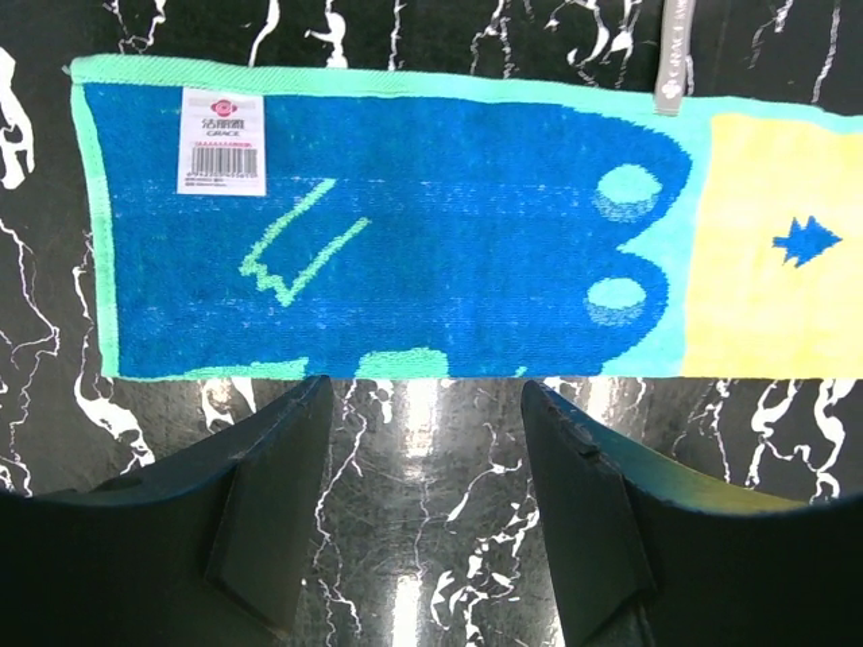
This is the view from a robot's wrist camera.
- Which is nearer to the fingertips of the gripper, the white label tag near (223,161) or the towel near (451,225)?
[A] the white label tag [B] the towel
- [B]
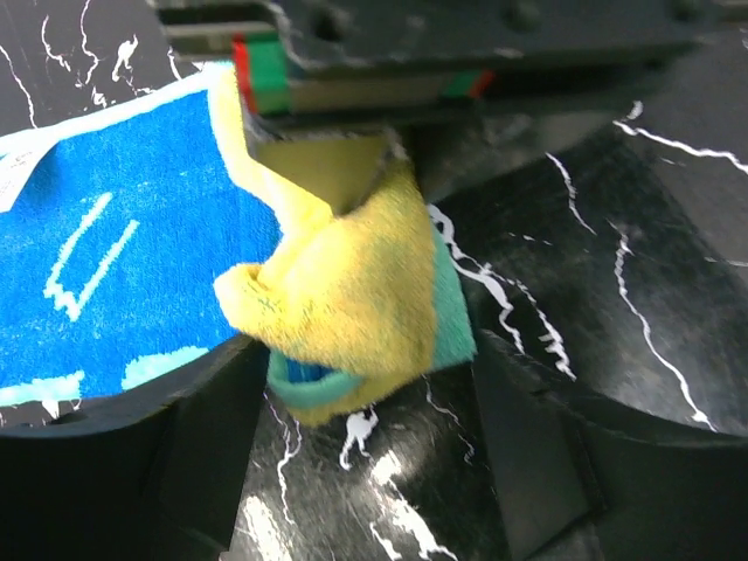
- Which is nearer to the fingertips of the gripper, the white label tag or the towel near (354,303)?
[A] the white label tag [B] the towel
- [B]
